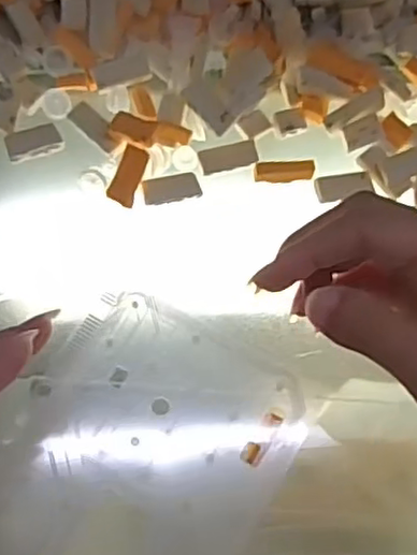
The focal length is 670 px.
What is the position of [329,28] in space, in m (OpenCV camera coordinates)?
(0.051, -0.102, 0.311)

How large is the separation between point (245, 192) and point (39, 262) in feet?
0.292

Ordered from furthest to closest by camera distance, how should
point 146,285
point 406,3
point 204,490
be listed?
1. point 406,3
2. point 146,285
3. point 204,490

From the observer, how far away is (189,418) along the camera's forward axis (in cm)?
25.5

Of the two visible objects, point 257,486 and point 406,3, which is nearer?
point 257,486

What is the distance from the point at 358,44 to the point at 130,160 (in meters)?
0.113

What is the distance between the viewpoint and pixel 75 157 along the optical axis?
28.7cm

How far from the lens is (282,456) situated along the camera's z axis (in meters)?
0.251

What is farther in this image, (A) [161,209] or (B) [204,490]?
(A) [161,209]

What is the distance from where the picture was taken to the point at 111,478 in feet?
0.790

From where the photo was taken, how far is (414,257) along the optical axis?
22.2 cm

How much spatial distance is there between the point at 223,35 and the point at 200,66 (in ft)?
0.056

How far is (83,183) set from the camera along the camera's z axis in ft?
0.926

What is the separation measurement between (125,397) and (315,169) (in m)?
0.124

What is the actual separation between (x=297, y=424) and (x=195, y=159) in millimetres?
116

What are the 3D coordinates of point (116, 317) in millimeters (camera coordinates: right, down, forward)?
(-36, 16, 266)

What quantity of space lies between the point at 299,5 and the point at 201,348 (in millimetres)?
148

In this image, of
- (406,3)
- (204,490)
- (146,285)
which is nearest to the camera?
(204,490)

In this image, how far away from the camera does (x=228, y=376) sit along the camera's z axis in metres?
0.261

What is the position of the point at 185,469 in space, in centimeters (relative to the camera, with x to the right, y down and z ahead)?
(-0.9, 7.3, 24.7)

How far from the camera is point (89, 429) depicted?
247 millimetres

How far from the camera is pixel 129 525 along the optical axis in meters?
0.236
